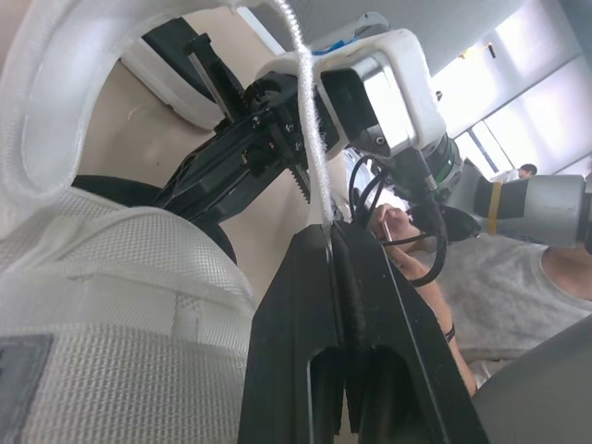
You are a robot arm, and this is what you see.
I want to know how far point x=559, y=270 is from the camera.
82.4 cm
Point x=38, y=257 — depth?
8.8 cm
How far does point x=179, y=80 lie from the point of view of this shot?
24.9 cm
Compared with point x=33, y=379, is point x=448, y=170 farther from the camera? Return a boolean.
True
point x=64, y=408 further than 14 cm from cam
Return a boolean.
False
